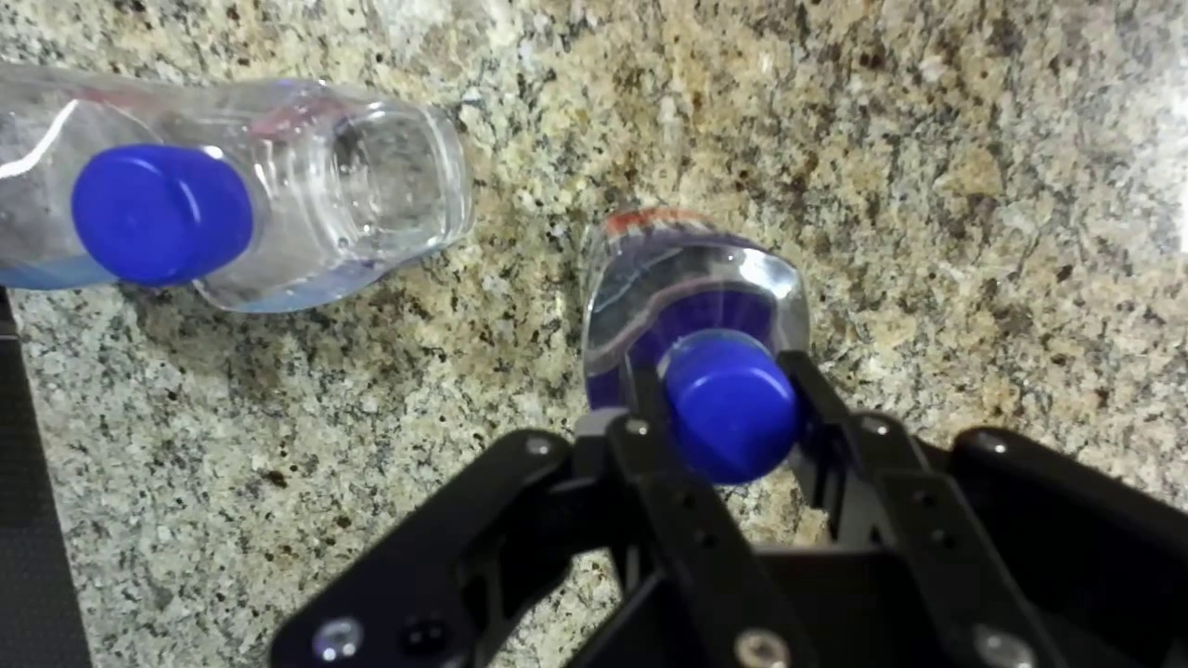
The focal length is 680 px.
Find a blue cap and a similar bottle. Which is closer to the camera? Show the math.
Blue cap: pixel (162, 202), depth ≈ 14.2 cm
Similar bottle: pixel (265, 188), depth ≈ 16.9 cm
Compare the depths: 14.2 < 16.9
Closer: blue cap
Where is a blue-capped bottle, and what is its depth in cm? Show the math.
Pixel: (694, 298)
Endpoints: (582, 345), (807, 345)
Apparent size = 807 - 582 = 225 px
True size ≈ 6.3 cm
Depth = focal length * true size / apparent size = 680 * 6.3 / 225 = 19.0 cm
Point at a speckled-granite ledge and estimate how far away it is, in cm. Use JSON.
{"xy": [934, 142], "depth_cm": 29.9}
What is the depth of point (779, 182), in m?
0.31
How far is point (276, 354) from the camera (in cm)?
34.4
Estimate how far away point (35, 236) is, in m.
0.18
